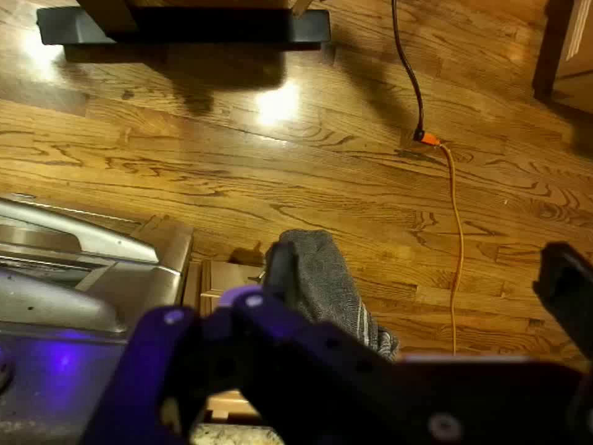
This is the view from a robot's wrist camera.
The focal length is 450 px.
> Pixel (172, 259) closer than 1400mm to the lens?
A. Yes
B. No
A
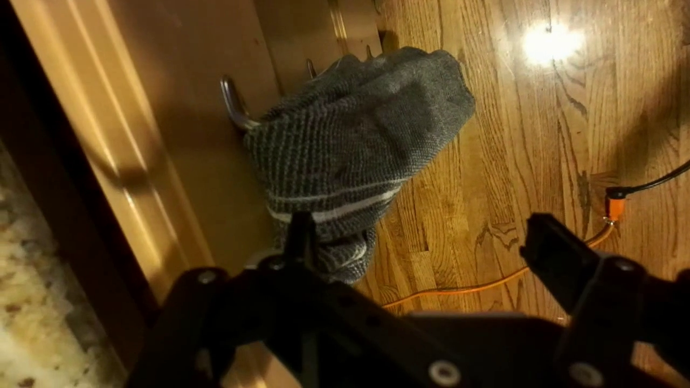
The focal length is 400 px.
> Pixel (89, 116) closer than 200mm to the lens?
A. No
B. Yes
B
